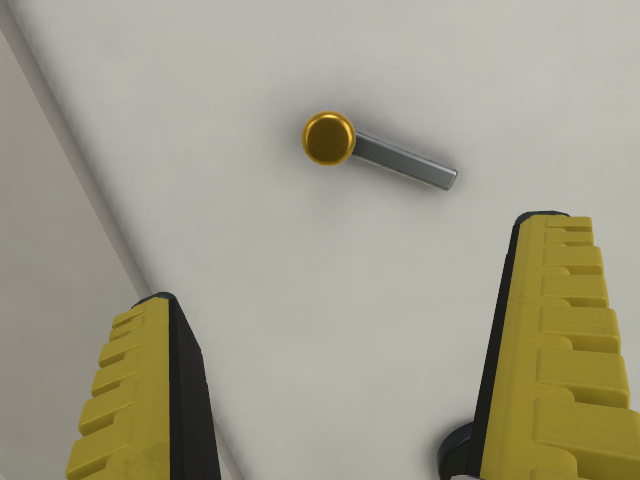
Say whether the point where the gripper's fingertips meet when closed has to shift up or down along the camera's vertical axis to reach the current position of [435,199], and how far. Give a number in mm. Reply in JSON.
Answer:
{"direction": "up", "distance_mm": 41}

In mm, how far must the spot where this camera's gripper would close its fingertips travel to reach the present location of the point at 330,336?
171

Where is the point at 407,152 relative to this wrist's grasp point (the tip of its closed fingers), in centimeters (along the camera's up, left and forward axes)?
(6.5, -4.0, 9.2)

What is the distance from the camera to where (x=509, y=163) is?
0.799 ft

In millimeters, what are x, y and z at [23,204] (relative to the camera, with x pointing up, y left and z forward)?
(22, 180, 257)

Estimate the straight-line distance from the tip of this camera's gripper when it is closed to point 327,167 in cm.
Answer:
12.7

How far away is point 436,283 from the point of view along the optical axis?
0.279 m

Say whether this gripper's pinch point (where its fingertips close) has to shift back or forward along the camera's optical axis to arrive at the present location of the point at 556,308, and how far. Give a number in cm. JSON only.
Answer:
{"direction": "back", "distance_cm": 5.7}

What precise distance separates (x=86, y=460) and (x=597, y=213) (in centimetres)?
27.7

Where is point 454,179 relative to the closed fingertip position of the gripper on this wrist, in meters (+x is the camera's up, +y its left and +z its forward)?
(0.051, -0.067, 0.096)

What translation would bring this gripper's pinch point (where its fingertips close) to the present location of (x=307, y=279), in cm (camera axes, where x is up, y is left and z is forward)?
(-0.9, 1.6, 14.5)

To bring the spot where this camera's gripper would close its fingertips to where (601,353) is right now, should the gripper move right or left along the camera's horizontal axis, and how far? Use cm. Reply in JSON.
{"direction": "right", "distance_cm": 3.9}

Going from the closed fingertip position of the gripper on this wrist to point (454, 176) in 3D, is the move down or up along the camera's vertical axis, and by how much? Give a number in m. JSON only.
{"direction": "up", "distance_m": 0.052}

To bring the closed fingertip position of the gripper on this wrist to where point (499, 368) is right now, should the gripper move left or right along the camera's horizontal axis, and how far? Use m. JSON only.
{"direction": "right", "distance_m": 0.024}

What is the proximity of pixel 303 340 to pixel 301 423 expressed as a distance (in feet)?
0.271

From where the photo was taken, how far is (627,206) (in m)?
0.250

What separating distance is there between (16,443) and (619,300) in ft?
1.538

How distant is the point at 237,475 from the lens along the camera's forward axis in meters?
0.361

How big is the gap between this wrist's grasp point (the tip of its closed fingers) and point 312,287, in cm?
14.9

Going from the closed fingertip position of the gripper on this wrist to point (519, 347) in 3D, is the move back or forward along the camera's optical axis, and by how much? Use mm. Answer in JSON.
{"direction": "back", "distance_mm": 63}
